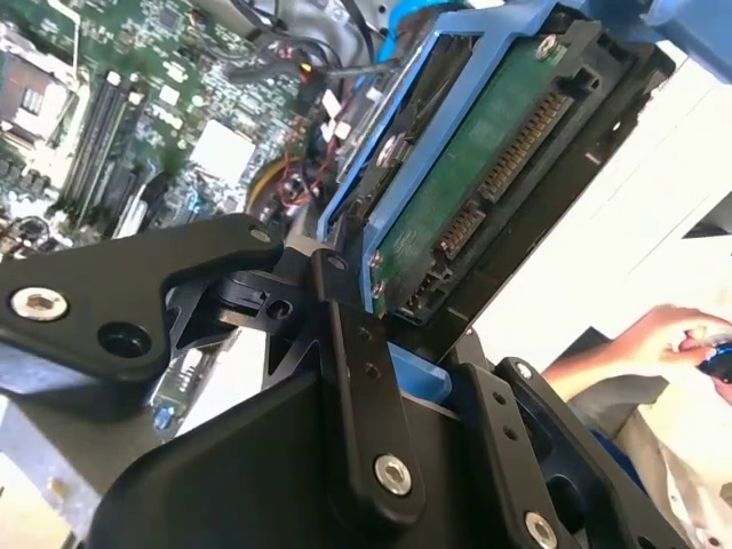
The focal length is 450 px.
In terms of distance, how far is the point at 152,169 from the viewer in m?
0.42

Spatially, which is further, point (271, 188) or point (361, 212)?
point (271, 188)

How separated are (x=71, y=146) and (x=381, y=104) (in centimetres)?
29.8

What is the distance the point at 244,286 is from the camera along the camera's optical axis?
0.323 ft

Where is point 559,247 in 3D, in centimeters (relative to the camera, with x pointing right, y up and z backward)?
(21.4, 3.4, -49.7)

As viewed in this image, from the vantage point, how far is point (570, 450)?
9.6 centimetres

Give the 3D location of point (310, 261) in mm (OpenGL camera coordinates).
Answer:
(-14, 4, -110)

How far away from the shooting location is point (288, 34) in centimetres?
37.1

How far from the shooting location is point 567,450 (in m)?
0.10

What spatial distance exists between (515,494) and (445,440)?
1.7cm

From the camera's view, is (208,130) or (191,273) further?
(208,130)

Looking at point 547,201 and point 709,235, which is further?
point 709,235

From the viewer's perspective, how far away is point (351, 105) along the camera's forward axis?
33.9cm

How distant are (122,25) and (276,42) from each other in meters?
0.12

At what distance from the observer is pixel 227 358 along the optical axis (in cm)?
34.4

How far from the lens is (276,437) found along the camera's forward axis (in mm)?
68

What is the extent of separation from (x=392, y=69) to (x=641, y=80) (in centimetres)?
23.1

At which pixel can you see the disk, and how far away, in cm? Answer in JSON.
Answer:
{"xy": [480, 184], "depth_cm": 9.7}
